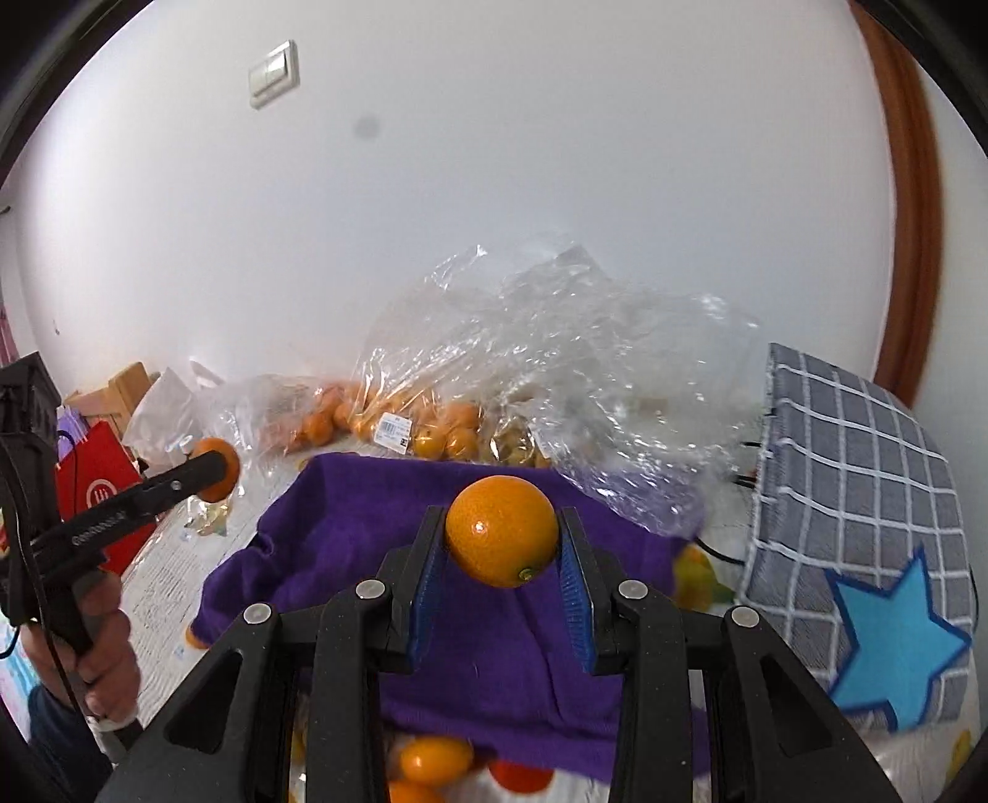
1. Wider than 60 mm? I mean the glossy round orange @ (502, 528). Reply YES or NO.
NO.
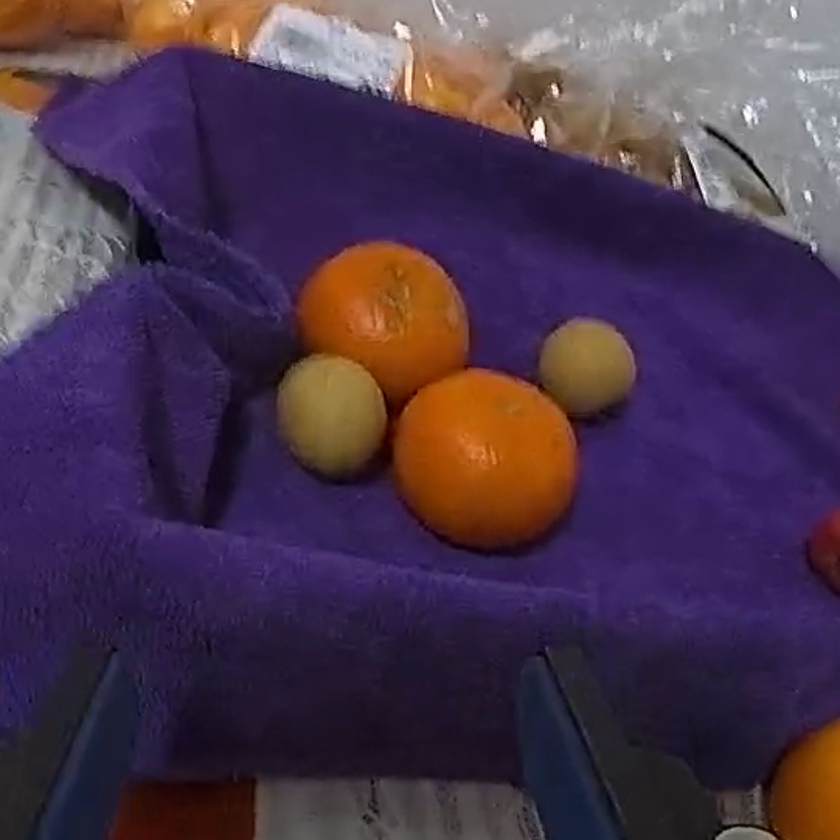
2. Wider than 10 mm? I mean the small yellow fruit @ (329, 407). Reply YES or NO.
YES.
